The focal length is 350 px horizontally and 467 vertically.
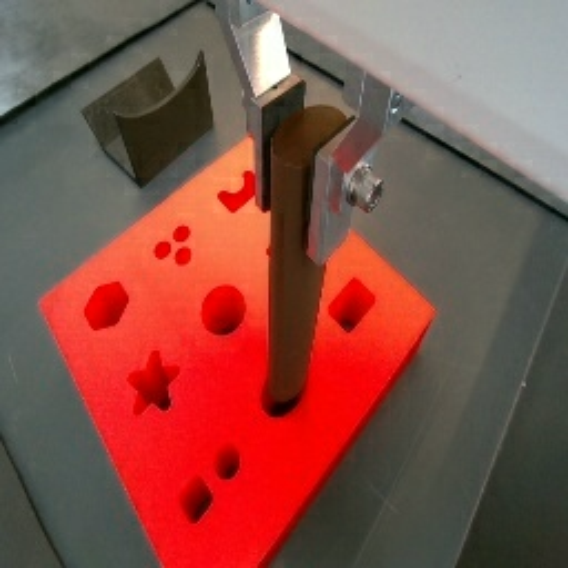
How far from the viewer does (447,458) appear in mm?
269

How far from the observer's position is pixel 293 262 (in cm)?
14.6

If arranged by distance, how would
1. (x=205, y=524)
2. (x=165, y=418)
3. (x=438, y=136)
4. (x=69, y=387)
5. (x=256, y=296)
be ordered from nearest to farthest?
1. (x=205, y=524)
2. (x=165, y=418)
3. (x=256, y=296)
4. (x=69, y=387)
5. (x=438, y=136)

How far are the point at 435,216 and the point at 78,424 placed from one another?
1.253 feet

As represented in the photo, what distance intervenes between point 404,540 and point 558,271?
0.26 metres

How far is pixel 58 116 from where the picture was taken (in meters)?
0.48

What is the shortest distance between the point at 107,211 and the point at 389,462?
351 mm

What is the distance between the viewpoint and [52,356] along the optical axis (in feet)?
1.04

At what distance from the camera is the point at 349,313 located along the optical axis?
305mm

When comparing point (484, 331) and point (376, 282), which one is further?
point (484, 331)

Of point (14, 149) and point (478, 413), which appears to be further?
point (14, 149)

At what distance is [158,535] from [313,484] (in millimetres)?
97

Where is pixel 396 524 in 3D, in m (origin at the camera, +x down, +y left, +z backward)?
(0.130, -0.086, -0.250)

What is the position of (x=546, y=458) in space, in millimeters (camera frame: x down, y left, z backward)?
(85, -177, -226)

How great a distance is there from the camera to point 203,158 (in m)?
0.43

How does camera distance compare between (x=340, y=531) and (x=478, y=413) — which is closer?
(x=340, y=531)

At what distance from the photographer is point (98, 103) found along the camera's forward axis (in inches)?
17.00

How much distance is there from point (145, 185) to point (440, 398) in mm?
358

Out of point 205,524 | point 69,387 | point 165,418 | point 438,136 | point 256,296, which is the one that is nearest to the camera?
point 205,524

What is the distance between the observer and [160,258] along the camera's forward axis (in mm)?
311

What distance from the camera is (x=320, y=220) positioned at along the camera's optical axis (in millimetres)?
119

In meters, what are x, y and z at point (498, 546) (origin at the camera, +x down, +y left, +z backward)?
(0.124, -0.140, -0.218)

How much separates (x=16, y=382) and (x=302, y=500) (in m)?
0.27
